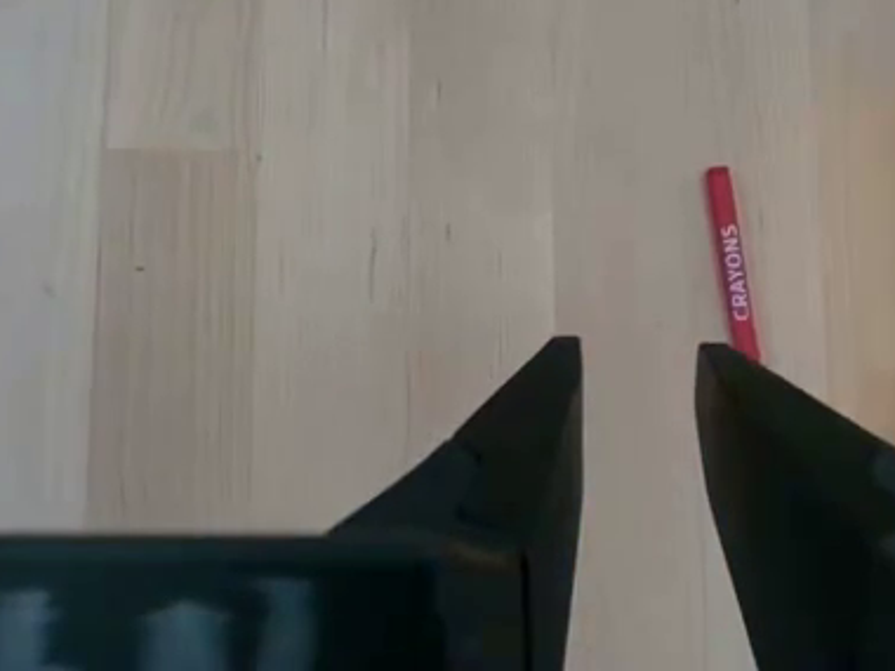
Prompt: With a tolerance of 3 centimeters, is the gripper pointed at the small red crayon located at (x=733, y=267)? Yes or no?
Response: no

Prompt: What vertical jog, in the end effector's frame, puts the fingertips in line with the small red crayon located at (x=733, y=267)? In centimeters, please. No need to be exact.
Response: 4 centimeters down

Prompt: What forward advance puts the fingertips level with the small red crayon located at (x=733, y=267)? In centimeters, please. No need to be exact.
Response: 14 centimeters

